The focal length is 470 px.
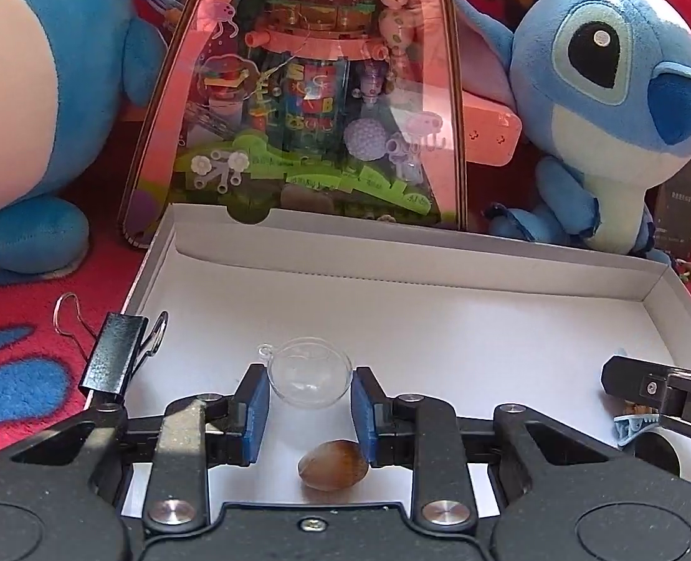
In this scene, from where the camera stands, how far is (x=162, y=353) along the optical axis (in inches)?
6.67

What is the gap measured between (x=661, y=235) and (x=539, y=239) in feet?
0.592

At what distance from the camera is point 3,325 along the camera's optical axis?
16.3 cm

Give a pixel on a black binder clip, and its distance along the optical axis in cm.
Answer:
(116, 352), 13.2 cm

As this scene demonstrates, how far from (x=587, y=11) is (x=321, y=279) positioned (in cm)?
19.4

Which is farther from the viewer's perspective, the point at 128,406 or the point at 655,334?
the point at 655,334

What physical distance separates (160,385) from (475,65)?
225mm

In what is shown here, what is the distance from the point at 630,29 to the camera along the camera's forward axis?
0.563 feet

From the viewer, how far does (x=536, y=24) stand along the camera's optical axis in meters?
0.203

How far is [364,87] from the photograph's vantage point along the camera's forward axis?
194 mm

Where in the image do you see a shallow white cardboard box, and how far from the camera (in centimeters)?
[440,271], 23.0 centimeters

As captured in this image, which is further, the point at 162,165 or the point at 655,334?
the point at 655,334

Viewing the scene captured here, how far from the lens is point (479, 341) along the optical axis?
0.213 m

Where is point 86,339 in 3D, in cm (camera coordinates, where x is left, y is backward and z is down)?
(10.7, -17.1, 2.5)

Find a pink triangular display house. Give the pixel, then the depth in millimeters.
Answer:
[315, 58], 187 millimeters

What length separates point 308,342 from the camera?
7.24 inches

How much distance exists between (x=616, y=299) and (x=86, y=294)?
0.296m

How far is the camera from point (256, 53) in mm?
182

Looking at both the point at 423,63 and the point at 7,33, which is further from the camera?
the point at 423,63

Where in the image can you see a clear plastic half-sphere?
(308, 380)

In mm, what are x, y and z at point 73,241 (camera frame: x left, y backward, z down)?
(129, -194, -18)
